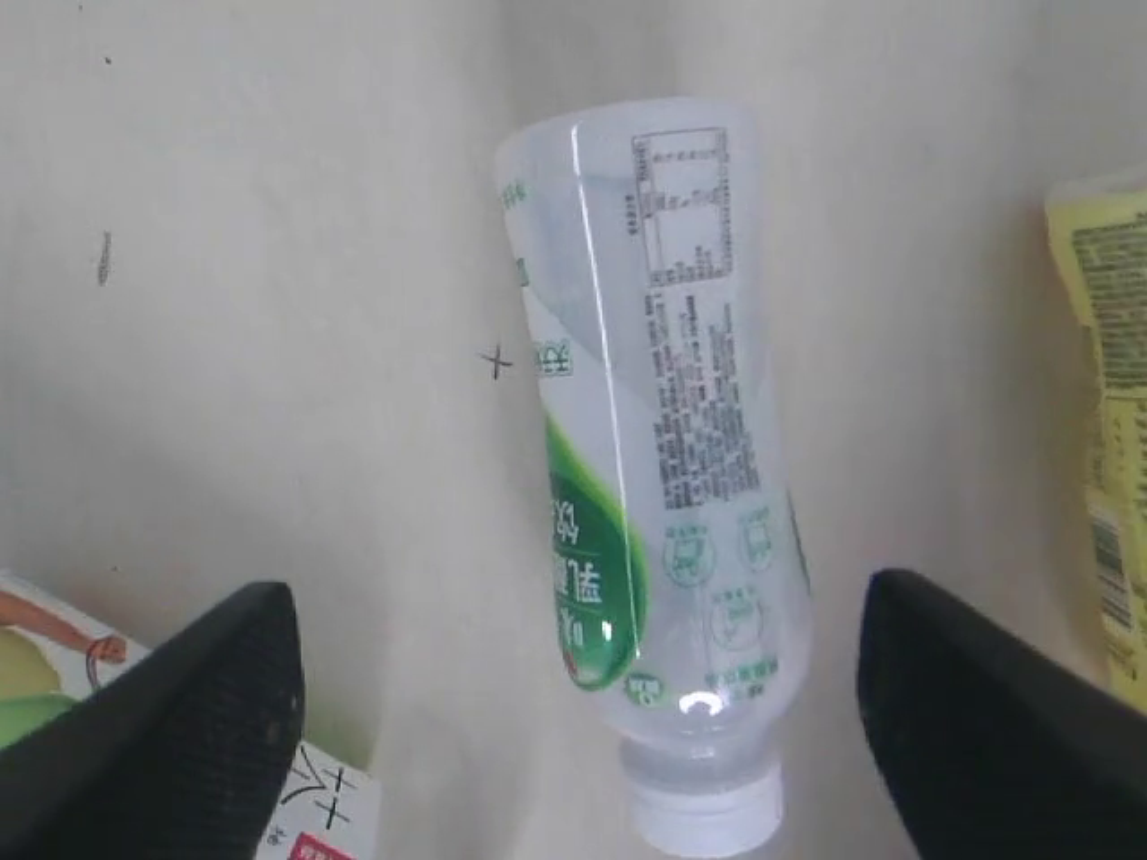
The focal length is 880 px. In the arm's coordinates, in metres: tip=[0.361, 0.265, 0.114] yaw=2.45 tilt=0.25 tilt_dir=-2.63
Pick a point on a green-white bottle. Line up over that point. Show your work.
Green-white bottle: pixel (656, 450)
Spot straight below the gripper: (524, 451)
Error right in the image ≈ 0.024 m
Error up in the image ≈ 0.015 m
Image right, in the arm's axes = (cos(yaw), sin(yaw)) = (cos(2.45), sin(2.45)) = (-0.770, 0.638)
Image up, in the arm's axes = (-sin(yaw), cos(yaw)) = (-0.638, -0.770)
Move = error right × image right + error up × image up = 0.024 × (-0.770, 0.638) + 0.015 × (-0.638, -0.770) = (-0.028, 0.004) m
New position = tip + move = (0.361, 0.265) + (-0.028, 0.004) = (0.333, 0.269) m
Distance to move = √((-0.028)² + 0.004²) = 0.028 m
Already lined up (within 0.02 m)? 0.028 ≥ 0.02, so no
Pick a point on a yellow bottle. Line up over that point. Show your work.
Yellow bottle: pixel (1115, 500)
Spot straight below the gripper: (524, 451)
Error right in the image ≈ 0.162 m
Error up in the image ≈ -0.007 m
Image right, in the arm's axes = (cos(yaw), sin(yaw)) = (cos(2.45), sin(2.45)) = (-0.770, 0.638)
Image up, in the arm's axes = (-sin(yaw), cos(yaw)) = (-0.638, -0.770)
Move = error right × image right + error up × image up = 0.162 × (-0.770, 0.638) + (-0.007) × (-0.638, -0.770) = (-0.120, 0.109) m
New position = tip + move = (0.361, 0.265) + (-0.120, 0.109) = (0.241, 0.374) m
Distance to move = √((-0.120)² + 0.109²) = 0.162 m
Already lined up (within 0.02 m)? 0.162 ≥ 0.02, so no
